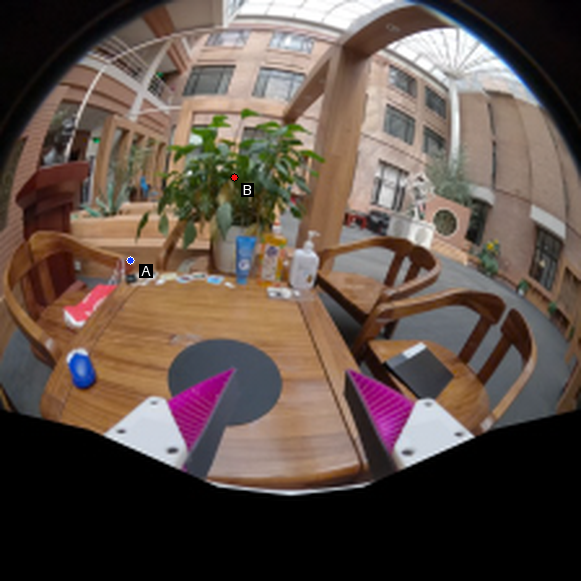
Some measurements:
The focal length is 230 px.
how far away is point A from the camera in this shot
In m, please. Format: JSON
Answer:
{"estimate_m": 0.790}
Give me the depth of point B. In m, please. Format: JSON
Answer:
{"estimate_m": 1.024}
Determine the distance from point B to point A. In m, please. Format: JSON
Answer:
{"estimate_m": 0.641}
